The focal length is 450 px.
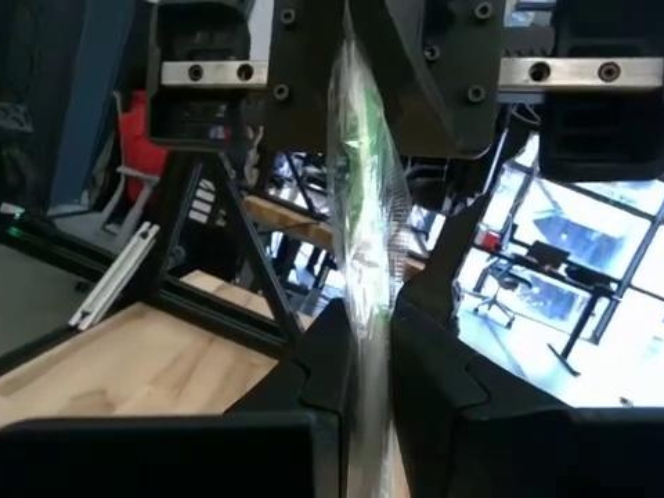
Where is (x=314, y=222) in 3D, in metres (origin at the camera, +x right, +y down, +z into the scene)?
(-0.060, -0.093, 1.553)

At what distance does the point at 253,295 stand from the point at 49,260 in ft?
0.949

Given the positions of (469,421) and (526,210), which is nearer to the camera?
(469,421)

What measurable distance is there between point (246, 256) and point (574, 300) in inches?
153.10

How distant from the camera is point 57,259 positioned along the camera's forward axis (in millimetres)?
596

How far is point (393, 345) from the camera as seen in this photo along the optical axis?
0.086 meters

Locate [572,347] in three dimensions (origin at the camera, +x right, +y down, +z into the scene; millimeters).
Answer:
(2092, 861, 3917)

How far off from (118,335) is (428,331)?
1.624 feet

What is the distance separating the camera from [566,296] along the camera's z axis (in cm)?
378.7

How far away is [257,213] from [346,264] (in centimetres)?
143.9

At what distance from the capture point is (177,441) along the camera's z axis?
3.5 centimetres

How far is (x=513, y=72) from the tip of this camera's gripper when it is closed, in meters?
0.089

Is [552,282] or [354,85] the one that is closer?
[354,85]

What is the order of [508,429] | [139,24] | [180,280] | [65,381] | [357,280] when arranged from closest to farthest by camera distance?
[508,429], [357,280], [65,381], [180,280], [139,24]

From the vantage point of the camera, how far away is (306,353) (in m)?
0.077

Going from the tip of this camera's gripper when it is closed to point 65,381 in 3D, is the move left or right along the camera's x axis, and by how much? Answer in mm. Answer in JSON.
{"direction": "left", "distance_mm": 250}

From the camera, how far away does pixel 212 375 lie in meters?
0.496

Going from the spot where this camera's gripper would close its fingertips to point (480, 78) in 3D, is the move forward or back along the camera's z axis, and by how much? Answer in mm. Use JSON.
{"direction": "forward", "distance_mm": 24}

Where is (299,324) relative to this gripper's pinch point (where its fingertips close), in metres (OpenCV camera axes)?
(-0.053, 0.081, 0.484)

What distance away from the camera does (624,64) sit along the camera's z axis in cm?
13.7

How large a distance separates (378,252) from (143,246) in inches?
20.29

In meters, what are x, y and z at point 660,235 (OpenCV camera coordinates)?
(2.978, -0.120, 4.049)

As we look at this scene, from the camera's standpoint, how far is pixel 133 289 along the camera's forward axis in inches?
22.59

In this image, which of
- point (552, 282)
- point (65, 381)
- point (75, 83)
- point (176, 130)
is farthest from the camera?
point (552, 282)

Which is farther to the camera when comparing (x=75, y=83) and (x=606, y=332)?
(x=606, y=332)

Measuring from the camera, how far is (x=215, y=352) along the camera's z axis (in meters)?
0.544

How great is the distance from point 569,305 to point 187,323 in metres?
3.908
